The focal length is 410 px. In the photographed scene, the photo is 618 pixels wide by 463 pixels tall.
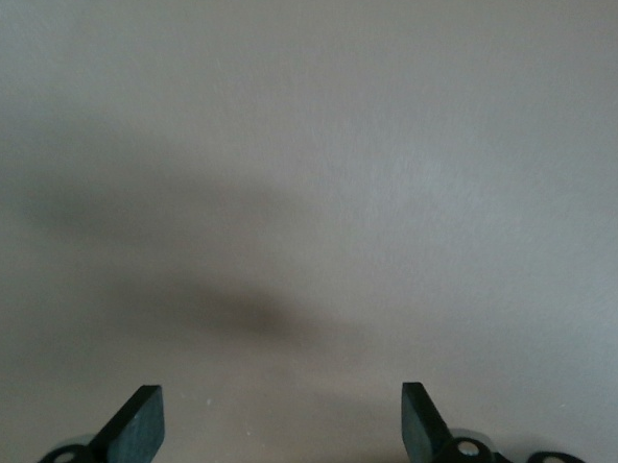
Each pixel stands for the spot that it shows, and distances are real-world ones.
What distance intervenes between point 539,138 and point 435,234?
78 millimetres

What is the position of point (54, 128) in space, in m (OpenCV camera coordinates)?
(-0.129, -0.052, 0.206)

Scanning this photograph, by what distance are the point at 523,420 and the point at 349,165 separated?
192 millimetres

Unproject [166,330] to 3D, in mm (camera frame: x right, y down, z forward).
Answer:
(-79, 55, 224)

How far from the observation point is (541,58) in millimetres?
218

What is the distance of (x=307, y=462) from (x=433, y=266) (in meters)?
0.14

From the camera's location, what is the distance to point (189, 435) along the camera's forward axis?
23.3 cm

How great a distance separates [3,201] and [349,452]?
0.24m

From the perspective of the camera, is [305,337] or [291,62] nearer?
[291,62]

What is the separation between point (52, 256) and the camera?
214 millimetres

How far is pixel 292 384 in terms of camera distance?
233 millimetres

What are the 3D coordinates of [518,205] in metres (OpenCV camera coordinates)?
(0.119, -0.014, 0.228)

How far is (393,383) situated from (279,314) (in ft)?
0.26

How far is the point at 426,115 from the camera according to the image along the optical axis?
8.59 inches

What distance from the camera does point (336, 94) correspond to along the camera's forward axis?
0.700ft

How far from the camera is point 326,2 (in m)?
0.21

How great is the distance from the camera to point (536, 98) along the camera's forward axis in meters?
0.22

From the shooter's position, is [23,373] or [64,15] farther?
[23,373]

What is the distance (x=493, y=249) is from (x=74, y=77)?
0.24 m

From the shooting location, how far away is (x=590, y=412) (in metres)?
0.25
